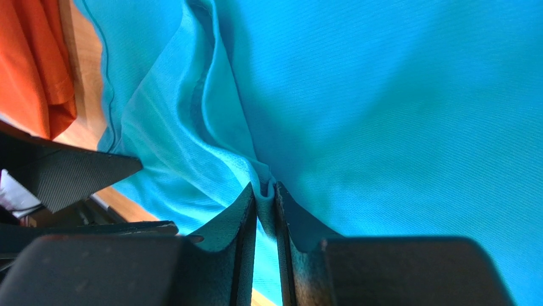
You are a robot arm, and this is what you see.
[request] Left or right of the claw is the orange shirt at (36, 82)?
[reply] left
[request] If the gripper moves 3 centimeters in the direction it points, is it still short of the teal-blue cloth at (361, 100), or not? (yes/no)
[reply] no
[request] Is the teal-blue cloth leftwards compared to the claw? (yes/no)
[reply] no
